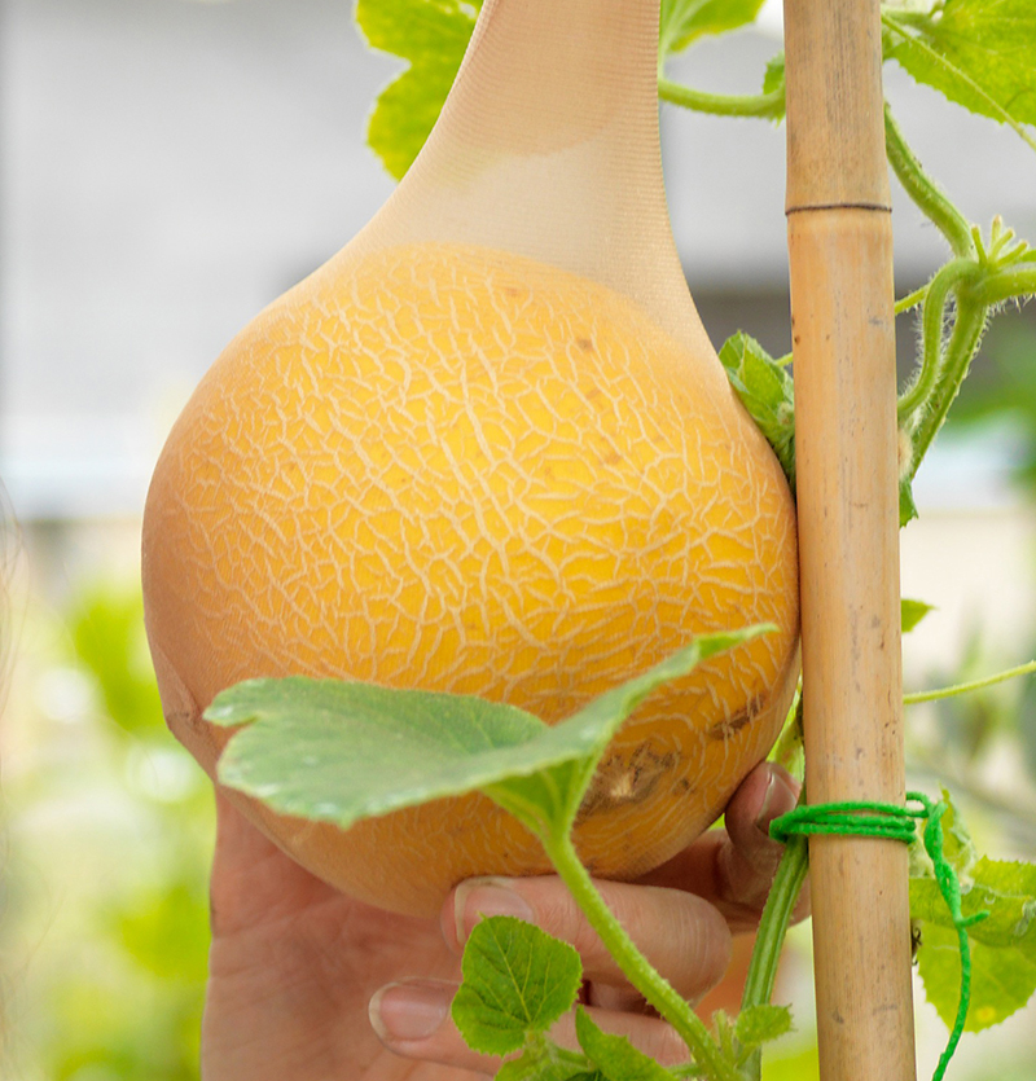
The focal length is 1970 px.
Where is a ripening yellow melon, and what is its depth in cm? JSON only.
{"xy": [475, 544], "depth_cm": 37.8}
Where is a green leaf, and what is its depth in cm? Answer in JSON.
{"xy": [422, 743], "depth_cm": 33.8}
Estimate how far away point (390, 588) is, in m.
0.379
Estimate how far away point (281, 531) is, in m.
0.387
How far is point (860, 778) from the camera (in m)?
0.389
